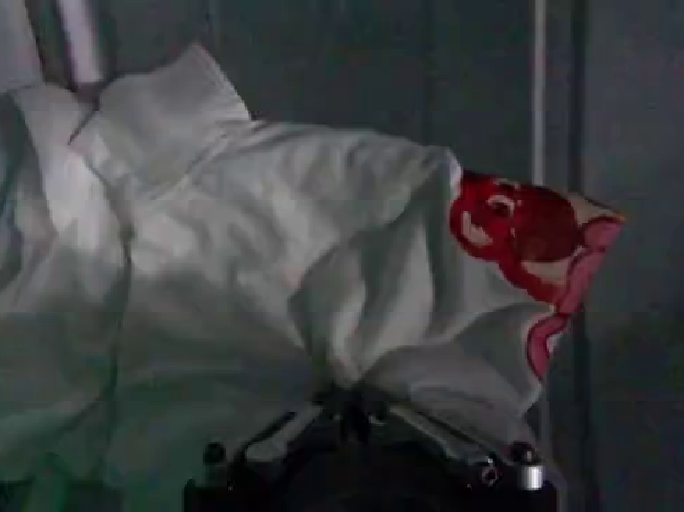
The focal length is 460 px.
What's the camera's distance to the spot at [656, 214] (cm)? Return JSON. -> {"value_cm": 20.4}
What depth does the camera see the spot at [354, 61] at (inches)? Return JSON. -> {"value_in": 8.0}
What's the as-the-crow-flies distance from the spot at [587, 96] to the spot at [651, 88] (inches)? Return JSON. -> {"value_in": 1.0}
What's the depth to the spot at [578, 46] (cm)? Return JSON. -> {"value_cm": 19.7}
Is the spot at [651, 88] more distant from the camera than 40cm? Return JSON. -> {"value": false}
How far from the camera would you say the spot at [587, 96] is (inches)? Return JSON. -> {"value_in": 7.9}
